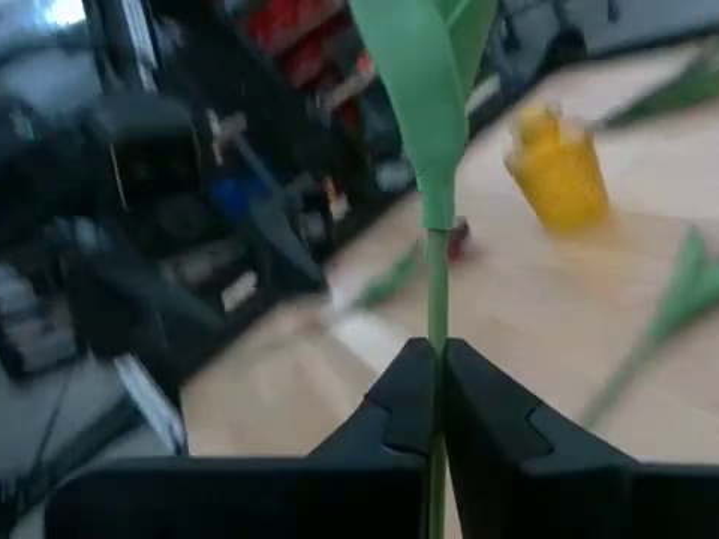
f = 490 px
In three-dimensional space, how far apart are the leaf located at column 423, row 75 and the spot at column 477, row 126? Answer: 678 mm.
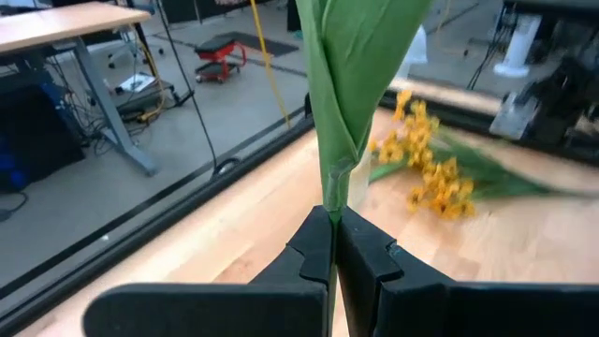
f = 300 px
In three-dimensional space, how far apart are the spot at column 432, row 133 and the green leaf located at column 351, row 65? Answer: 458 mm.
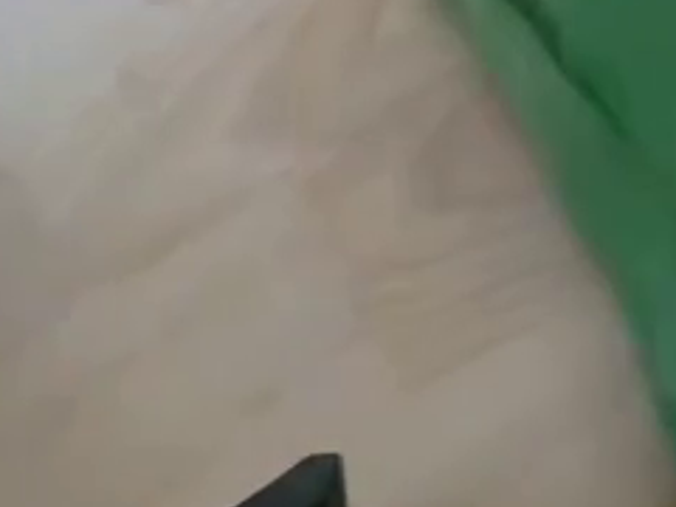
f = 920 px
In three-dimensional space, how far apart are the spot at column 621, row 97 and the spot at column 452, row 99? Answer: 36 mm.
